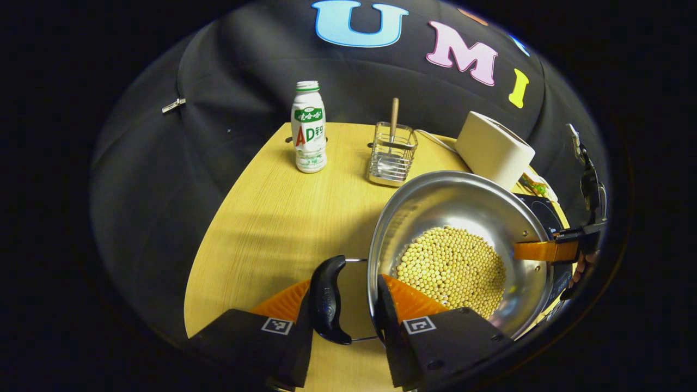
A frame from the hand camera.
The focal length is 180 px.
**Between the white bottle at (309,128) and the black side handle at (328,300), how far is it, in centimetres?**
around 26.9cm

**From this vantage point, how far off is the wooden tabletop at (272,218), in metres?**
around 0.251m

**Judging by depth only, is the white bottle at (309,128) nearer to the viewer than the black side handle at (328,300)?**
no

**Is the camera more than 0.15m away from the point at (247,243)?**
yes

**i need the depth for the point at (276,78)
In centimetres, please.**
around 40.9cm

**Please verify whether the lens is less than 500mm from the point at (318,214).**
yes

